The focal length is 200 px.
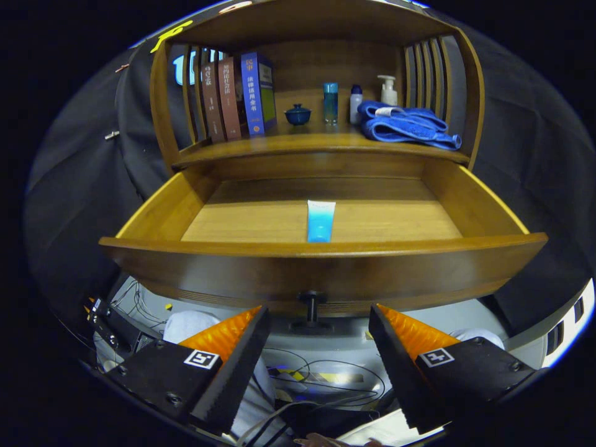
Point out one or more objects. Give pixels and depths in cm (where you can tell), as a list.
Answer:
- pump bottle (388, 91): 38.2 cm
- folded blue towel (409, 127): 29.1 cm
- wooden drawer (316, 273): 14.8 cm
- small white bottle (356, 102)
- blue tube (320, 220): 32.2 cm
- small dark lidded bowl (297, 115): 47.8 cm

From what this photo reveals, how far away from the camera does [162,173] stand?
2.873ft

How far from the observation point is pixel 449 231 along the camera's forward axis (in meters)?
0.281

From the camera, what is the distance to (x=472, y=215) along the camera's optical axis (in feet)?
0.796

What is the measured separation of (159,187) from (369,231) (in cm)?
111.7

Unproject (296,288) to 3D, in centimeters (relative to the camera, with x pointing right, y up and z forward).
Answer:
(-0.2, -6.4, 16.7)

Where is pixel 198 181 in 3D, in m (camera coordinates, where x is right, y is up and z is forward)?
(-0.213, 0.103, 0.389)

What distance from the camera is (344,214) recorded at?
1.126 feet

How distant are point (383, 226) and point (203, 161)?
342 mm

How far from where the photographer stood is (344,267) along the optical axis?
139 mm

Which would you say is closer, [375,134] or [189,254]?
[189,254]

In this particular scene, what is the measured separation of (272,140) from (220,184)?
0.198 m

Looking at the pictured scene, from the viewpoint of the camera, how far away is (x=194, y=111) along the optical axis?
0.377 metres

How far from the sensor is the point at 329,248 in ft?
0.447

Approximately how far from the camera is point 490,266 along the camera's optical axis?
0.129 meters

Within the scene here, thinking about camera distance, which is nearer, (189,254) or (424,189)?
(189,254)

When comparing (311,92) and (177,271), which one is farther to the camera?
(311,92)

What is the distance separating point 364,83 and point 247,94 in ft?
1.155
